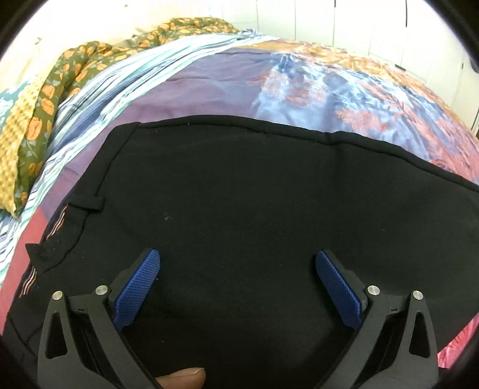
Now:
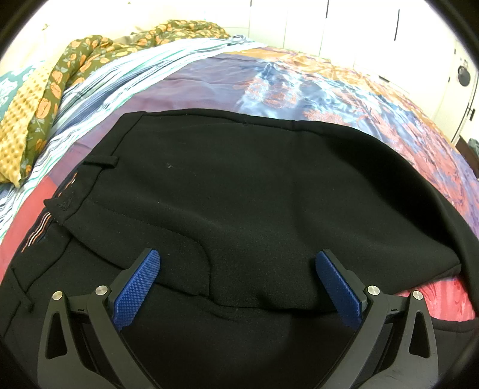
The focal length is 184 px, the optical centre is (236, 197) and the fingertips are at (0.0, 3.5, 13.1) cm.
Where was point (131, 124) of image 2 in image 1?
[121, 143]
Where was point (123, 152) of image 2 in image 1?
[109, 188]
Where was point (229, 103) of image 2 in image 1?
[243, 104]
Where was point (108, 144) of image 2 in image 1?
[94, 174]
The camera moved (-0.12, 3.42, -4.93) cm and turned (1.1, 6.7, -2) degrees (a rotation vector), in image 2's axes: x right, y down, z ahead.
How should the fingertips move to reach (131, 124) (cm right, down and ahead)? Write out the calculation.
Same point in image 1: (121, 143)
Lens distortion: large, but it has little effect on this depth
Without the rotation = (121, 143) rotated by (-1.1, -6.7, 2) degrees = (92, 138)
Disparity in x = 92 - 131 = -39 px
Pixels from centre = 92 - 236 = -144 px
Depth = (focal length * move right - pixels from centre * move ahead) / disparity = (184 * (-0.12) - (-144) * (-4.93)) / (-39) = (-22.08 - 709.92) / (-39) = -732 / (-39) = 18.8 cm
Right of the camera ≈ -13.0 cm
Down from the camera ≈ -9.0 cm
Offset = (right, down, depth) - fingertips = (-13.0, -9.0, 18.8) - (0.0, 3.5, 13.1) = (-13.0, -12.5, 5.7) cm
Would the fingertips close on that exact spot? no
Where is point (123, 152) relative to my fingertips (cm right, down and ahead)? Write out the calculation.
Same point in image 1: (109, 188)
Lens distortion: large, but it has little effect on this depth
Without the rotation = (109, 188) rotated by (-1.1, -6.7, 2) degrees = (75, 186)
Disparity in x = 75 - 123 = -48 px
Pixels from centre = 75 - 236 = -161 px
Depth = (focal length * move right - pixels from centre * move ahead) / disparity = (184 * (-0.12) - (-161) * (-4.93)) / (-48) = (-22.08 - 793.73) / (-48) = -815.81 / (-48) = 17.0 cm
Right of the camera ≈ -12.4 cm
Down from the camera ≈ -5.0 cm
Offset = (right, down, depth) - fingertips = (-12.4, -5.0, 17.0) - (0.0, 3.5, 13.1) = (-12.4, -8.5, 3.9) cm
Would the fingertips close on that exact spot? no
